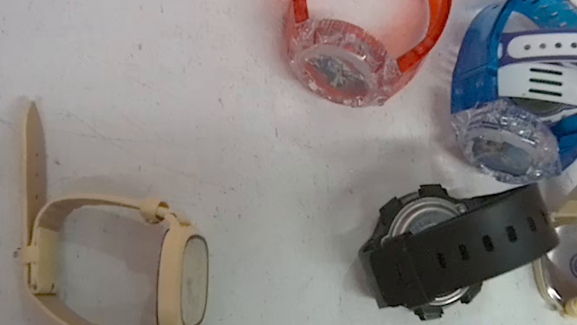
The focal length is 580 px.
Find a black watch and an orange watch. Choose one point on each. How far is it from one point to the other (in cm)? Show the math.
Black watch: at (444, 241), depth ~ 18.0 cm
Orange watch: at (346, 64), depth ~ 20.8 cm
Gap in the image plane ~ 6.2 cm
Depth gap = 20.8 - 18.0 = 2.8 cm
Total distance = sqrt(gap in the image plane**2 + depth gap**2) = sqrt(6.2**2 + 2.8**2) = 6.8 cm
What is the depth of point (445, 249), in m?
0.180
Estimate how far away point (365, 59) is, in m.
0.206
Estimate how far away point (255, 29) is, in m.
0.235
